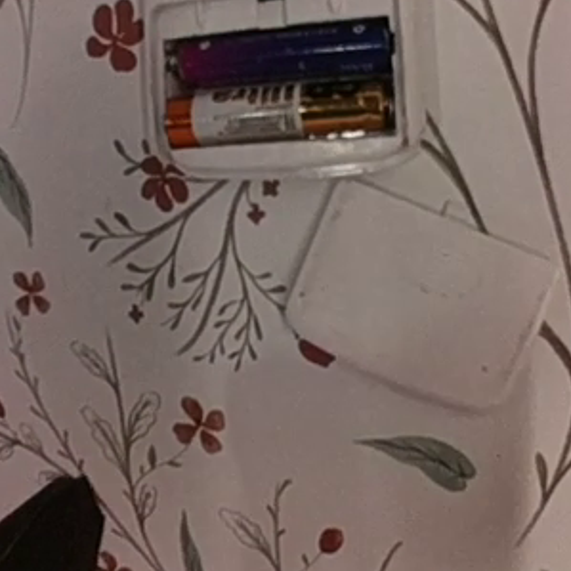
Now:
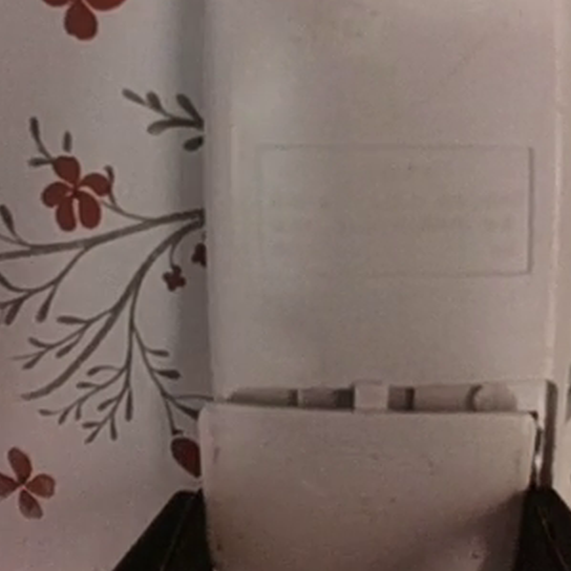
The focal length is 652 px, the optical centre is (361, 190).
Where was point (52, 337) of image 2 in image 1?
[184, 296]
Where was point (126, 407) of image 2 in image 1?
[256, 329]
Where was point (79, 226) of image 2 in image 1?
[175, 204]
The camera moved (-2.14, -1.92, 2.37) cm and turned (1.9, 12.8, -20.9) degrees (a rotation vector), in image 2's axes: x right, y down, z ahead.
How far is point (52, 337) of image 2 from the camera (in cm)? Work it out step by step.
In image 1: (184, 296)
Lens distortion: too large to triangulate
Depth: about 10.5 cm
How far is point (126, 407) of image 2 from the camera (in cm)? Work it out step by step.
In image 1: (256, 329)
Lens distortion: too large to triangulate
Depth: about 10.5 cm
